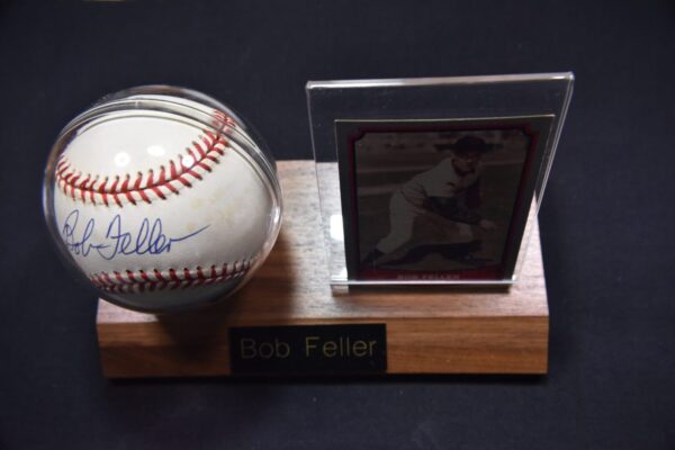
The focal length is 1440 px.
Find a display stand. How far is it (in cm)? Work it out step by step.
Position in the image: (316, 303)
Endpoints: (100, 313), (546, 309)
Size in pixels = √((546 - 100)² + (313 - 309)²) = 446 px
True size ≈ 16.7 cm
Depth = focal length × true size / size in pixels = 1440 × 16.7 / 446 = 53.9 cm
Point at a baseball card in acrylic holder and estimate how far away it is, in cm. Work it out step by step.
Position in the image: (433, 174)
Endpoints: (321, 213), (561, 125)
Size in pixels = √((561 - 321)² + (213 - 125)²) = 256 px
True size ≈ 8.7 cm
Depth = focal length × true size / size in pixels = 1440 × 8.7 / 256 = 48.9 cm
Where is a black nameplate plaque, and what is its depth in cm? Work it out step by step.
Position in the image: (308, 349)
Endpoints: (230, 350), (386, 349)
Size in pixels = √((386 - 230)² + (350 - 349)²) = 156 px
True size ≈ 5.9 cm
Depth = focal length × true size / size in pixels = 1440 × 5.9 / 156 = 54.5 cm
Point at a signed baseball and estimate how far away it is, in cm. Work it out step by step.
Position in the image: (162, 199)
Endpoints: (54, 154), (272, 244)
Size in pixels = √((272 - 54)² + (244 - 154)²) = 236 px
True size ≈ 8.0 cm
Depth = focal length × true size / size in pixels = 1440 × 8.0 / 236 = 48.8 cm
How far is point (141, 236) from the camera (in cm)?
48.1
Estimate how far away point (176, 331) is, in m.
0.542
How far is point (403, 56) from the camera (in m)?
0.655
